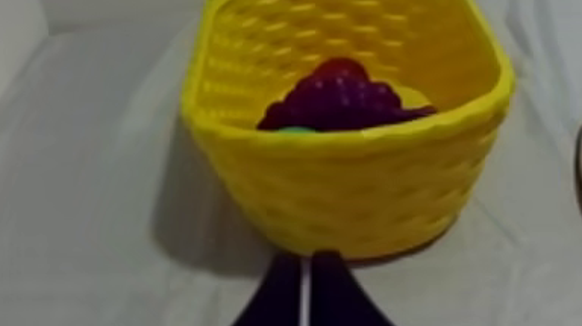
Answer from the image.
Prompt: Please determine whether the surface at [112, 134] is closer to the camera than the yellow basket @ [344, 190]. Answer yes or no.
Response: no

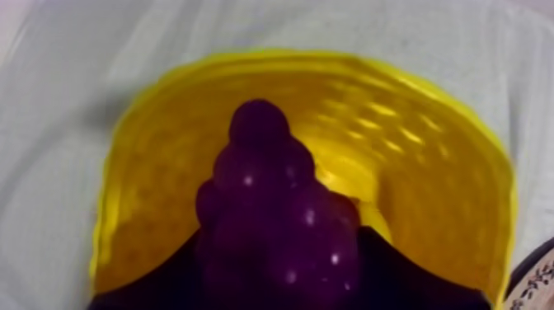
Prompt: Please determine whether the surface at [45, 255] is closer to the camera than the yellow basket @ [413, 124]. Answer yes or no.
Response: no

